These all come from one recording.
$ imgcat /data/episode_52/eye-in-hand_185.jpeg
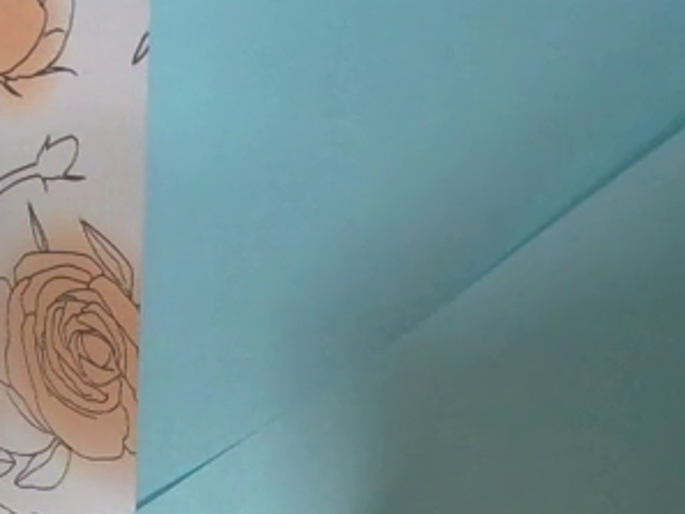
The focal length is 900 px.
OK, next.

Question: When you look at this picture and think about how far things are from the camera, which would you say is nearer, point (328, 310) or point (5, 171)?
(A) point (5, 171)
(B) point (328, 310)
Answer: (B) point (328, 310)

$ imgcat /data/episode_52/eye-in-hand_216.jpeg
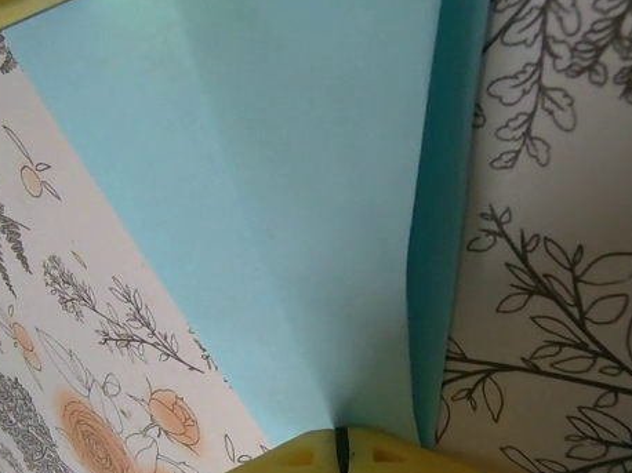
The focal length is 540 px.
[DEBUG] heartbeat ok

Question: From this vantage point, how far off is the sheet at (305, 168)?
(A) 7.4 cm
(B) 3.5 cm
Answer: (A) 7.4 cm

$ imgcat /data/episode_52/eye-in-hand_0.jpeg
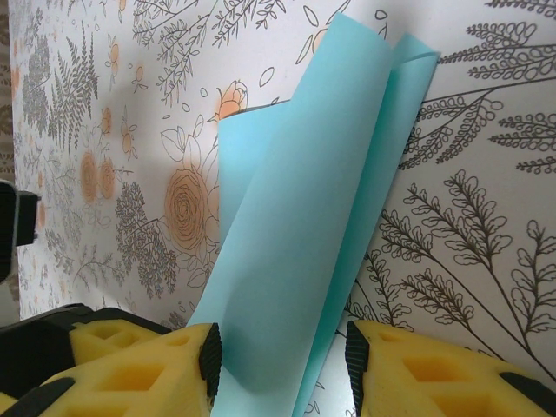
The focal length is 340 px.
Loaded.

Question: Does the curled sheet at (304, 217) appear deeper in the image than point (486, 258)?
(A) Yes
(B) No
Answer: (A) Yes

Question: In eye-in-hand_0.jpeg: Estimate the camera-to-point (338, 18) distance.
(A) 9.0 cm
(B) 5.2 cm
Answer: (A) 9.0 cm

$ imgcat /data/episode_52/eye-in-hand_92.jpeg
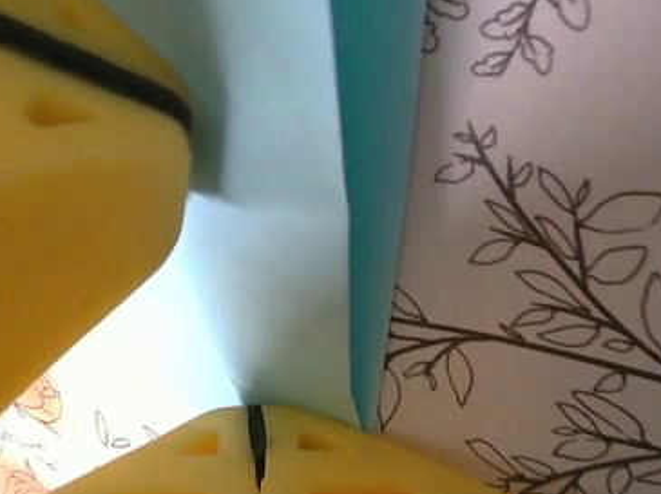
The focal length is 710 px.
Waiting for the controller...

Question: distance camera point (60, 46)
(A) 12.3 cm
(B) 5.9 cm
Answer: (B) 5.9 cm

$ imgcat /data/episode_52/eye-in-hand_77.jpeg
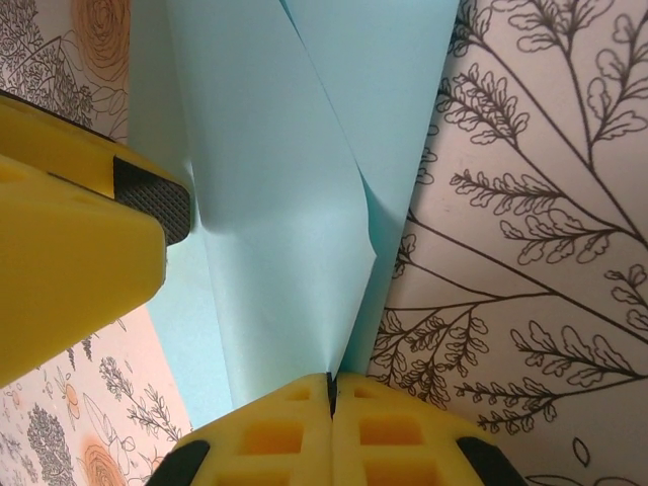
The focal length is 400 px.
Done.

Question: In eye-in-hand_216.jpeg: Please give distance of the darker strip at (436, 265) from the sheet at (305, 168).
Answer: 2.2 cm.

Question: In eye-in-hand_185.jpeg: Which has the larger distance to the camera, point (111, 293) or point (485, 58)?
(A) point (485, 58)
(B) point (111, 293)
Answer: (B) point (111, 293)

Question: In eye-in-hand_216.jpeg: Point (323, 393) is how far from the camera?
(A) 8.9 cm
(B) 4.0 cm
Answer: (A) 8.9 cm

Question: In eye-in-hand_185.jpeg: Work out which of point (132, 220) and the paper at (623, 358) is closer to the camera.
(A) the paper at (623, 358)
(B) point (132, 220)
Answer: (A) the paper at (623, 358)

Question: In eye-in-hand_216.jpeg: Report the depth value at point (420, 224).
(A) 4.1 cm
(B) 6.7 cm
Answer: (B) 6.7 cm

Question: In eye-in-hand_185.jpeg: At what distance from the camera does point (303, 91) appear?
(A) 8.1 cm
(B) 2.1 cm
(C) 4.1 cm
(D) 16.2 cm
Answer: (A) 8.1 cm

